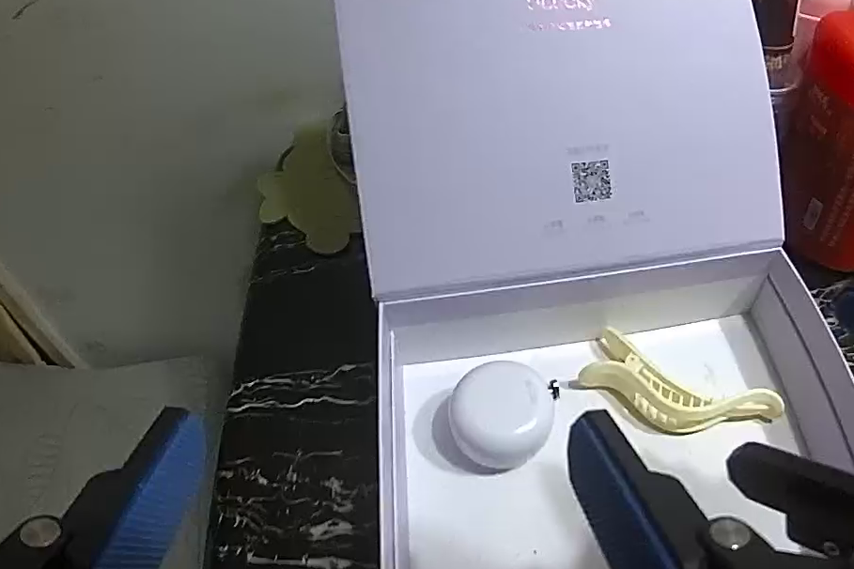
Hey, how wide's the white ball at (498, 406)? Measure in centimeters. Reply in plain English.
A gripper closing on the white ball at (498, 406) needs an opening of about 4.9 centimeters.

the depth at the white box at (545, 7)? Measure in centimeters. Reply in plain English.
From the lens, the white box at (545, 7) is about 25.5 centimeters away.

